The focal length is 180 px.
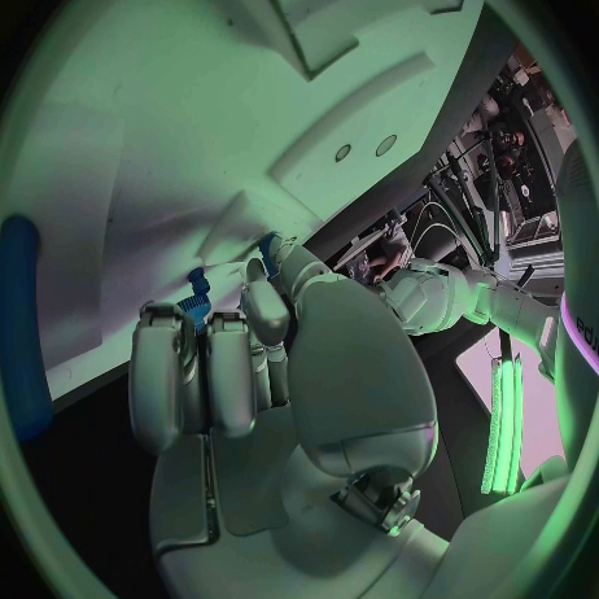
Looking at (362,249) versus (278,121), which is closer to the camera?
(278,121)

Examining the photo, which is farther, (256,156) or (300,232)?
(300,232)

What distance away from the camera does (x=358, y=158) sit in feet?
0.364

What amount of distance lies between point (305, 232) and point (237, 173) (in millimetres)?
123

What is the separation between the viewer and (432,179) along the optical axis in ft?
1.403

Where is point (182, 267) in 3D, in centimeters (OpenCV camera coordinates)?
(-8.1, -1.8, 10.5)

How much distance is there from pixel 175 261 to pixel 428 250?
5.015 ft

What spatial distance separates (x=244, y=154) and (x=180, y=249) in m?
0.059

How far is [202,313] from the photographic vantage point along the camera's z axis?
158 millimetres

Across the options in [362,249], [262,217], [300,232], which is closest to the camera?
[262,217]

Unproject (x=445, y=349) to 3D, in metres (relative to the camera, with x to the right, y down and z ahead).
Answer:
(2.219, 0.597, 2.078)

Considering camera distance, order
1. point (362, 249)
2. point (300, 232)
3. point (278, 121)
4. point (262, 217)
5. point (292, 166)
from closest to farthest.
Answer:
1. point (278, 121)
2. point (292, 166)
3. point (262, 217)
4. point (300, 232)
5. point (362, 249)

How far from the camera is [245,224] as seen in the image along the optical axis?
103mm

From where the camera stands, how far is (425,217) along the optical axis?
3.638ft

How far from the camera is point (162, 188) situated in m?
0.052

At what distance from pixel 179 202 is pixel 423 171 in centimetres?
47.2

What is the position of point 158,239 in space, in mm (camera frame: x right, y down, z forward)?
(-71, -25, 70)

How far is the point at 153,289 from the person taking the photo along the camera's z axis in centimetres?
9.7

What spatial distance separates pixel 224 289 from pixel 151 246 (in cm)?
13.5

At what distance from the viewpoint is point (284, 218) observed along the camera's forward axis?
134mm

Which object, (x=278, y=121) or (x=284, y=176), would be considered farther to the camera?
(x=284, y=176)

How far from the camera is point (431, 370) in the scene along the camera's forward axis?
199.4 cm
